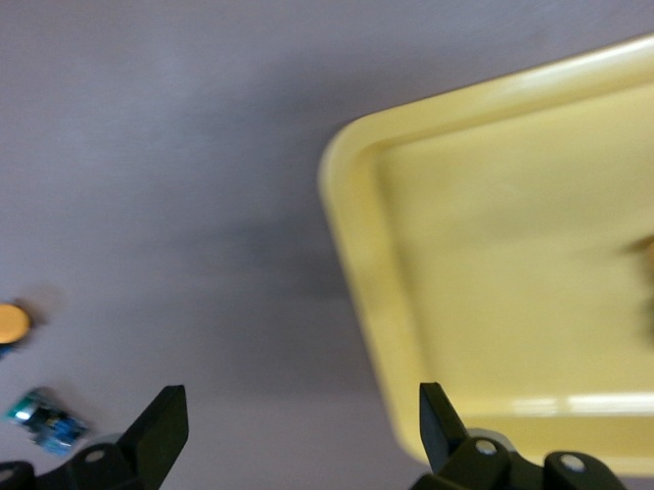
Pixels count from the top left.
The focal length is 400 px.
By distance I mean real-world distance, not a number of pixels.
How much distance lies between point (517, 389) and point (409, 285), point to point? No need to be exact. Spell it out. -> eleven centimetres
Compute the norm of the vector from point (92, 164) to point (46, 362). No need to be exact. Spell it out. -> twenty-six centimetres
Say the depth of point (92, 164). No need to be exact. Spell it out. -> twenty-nine centimetres
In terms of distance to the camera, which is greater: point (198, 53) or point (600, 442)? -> point (600, 442)
